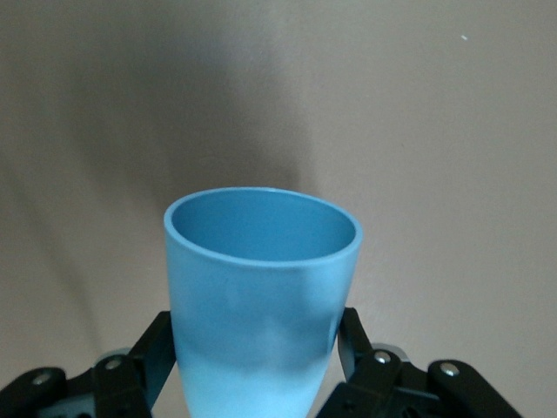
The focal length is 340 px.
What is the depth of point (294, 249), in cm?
17.8
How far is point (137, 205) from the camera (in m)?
0.213
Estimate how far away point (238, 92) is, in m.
0.208
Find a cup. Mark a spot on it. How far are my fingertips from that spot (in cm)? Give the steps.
Where the fingertips would meet: at (258, 333), depth ≈ 16.4 cm
Cup: at (242, 321), depth ≈ 11.7 cm
Ahead = object depth − fingertip depth = 11.7 − 16.4 = -4.7 cm
Right of the fingertips ≈ -0.2 cm
Down from the fingertips ≈ -2.1 cm
Distance = √(ahead² + right² + down²) = √((-4.7)² + (-0.2)² + (-2.1)²) = 5.2 cm
